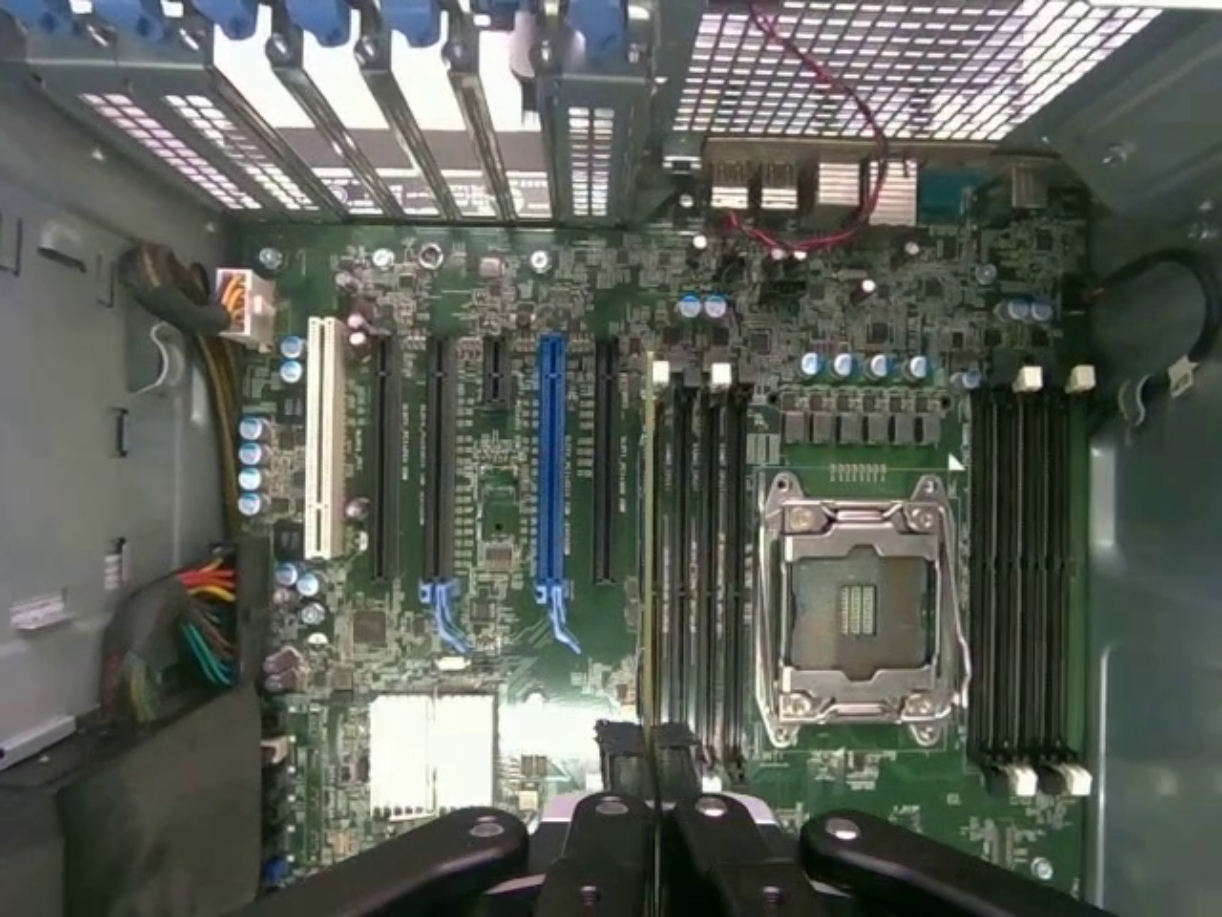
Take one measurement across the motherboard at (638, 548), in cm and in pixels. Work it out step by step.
Actual size ≈ 30.6 cm
Opposite edges: (276, 554), (1082, 542)
Size in pixels = sqrt((1082 - 276)^2 + (554 - 542)^2) = 806 px
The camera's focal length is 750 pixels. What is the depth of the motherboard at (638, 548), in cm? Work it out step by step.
Depth = focal length * actual size / size in pixels = 750 * 30.6 / 806 = 28.5 cm
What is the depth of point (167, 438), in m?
0.244
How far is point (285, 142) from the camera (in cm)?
21.4
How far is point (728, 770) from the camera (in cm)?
28.0
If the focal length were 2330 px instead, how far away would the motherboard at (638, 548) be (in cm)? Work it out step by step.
Depth = focal length * actual size / size in pixels = 2330 * 30.6 / 806 = 88.5 cm
